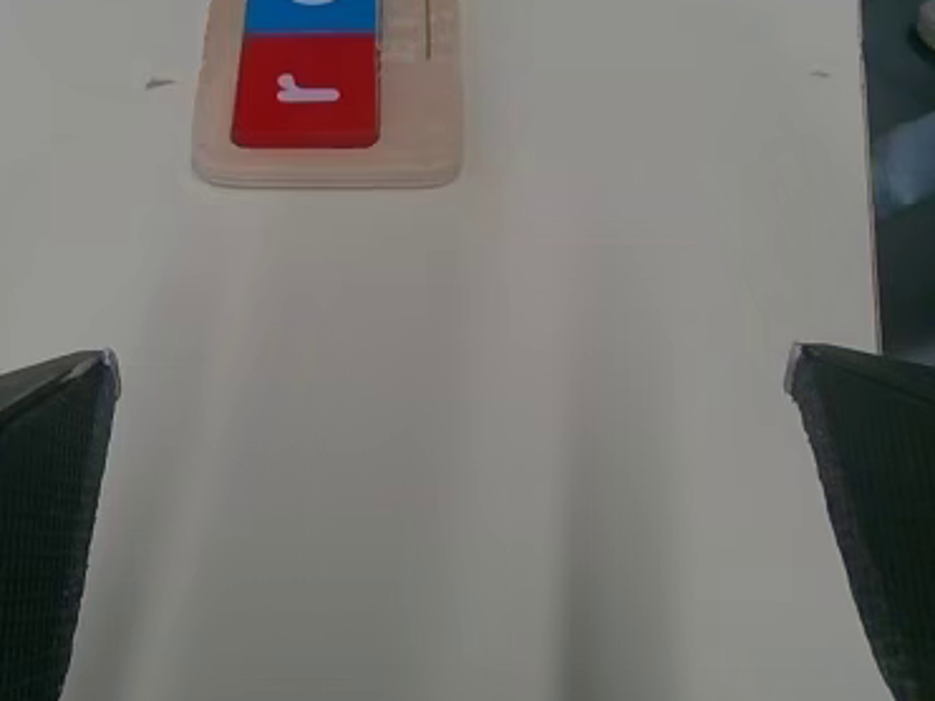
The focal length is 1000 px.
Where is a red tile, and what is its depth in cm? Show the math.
Pixel: (308, 89)
Edge pixels: (238, 92), (376, 92)
Size in the image = 376 - 238 = 138 px
True size ≈ 3.2 cm
Distance from the camera = focal length × true size / size in the image = 1000 × 3.2 / 138 = 23.2 cm
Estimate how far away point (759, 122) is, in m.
0.228
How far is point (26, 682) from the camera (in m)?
0.077
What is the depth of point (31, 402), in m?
0.082
